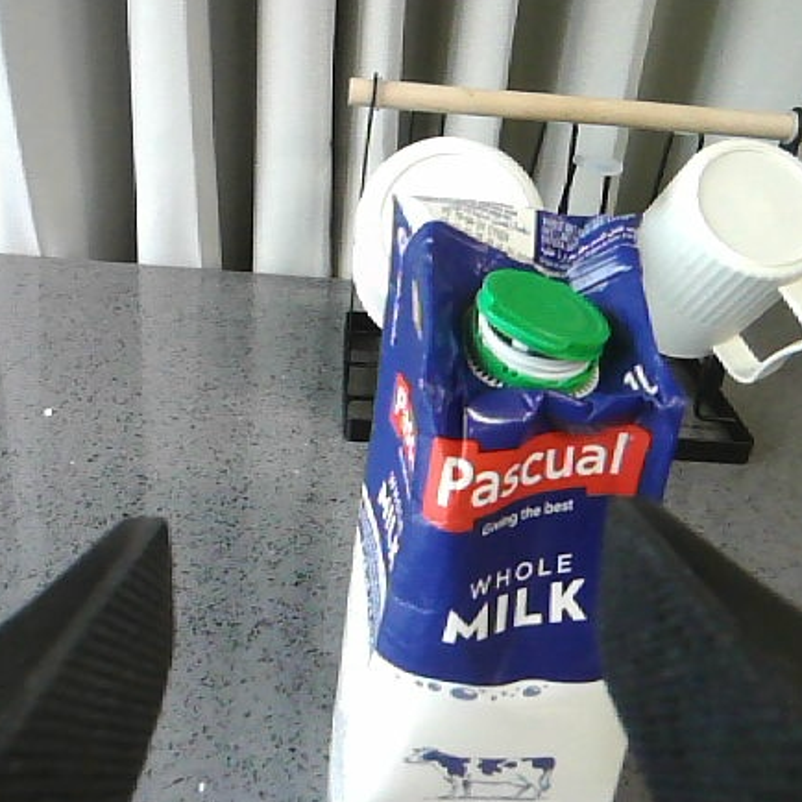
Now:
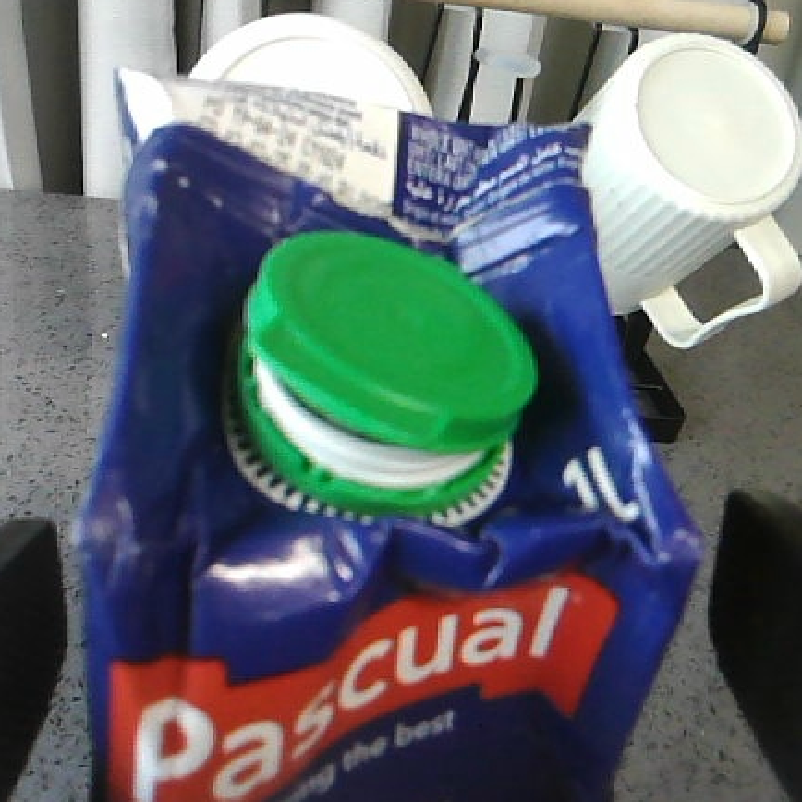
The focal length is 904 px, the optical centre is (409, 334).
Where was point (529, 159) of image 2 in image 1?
[607, 234]
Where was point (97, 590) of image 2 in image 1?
[429, 407]
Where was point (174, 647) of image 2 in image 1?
[458, 434]
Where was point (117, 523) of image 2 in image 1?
[435, 382]
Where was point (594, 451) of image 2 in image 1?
[637, 366]
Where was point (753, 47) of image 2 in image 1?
[794, 145]
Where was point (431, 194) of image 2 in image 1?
[554, 254]
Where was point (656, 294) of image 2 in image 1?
[725, 341]
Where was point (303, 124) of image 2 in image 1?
[488, 219]
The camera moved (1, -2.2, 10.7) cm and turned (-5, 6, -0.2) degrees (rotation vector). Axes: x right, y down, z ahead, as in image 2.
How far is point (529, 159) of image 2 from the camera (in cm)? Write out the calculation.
In image 1: (607, 234)
Lens distortion: small
Corrected for the turn = (607, 234) rotated by (5, -6, 0.2) degrees = (512, 156)
Parallax in x = 512 − 529 = -17 px
Pixels from centre = 512 − 409 = 103 px
Depth = (focal length × move right − pixels from centre × move ahead) / parallax = (904 × 1 − 103 × 10.7) / (-17) = (904 − 1102.1) / (-17) = -198.1 / (-17) = 11.7 cm
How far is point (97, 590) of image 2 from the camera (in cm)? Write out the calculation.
In image 1: (429, 407)
Lens distortion: small
Corrected for the turn = (429, 407) rotated by (5, -6, 0.2) degrees = (334, 328)
Parallax in y = 328 − 590 = -262 px
Pixels from centre = 328 − 334 = -6 px
Depth = (focal length × move down − pixels from centre × move ahead) / parallax = (904 × (-2.2) − (-6) × 10.7) / (-262) = (-1988.8 − (-64.2)) / (-262) = -1924.6 / (-262) = 7.3 cm
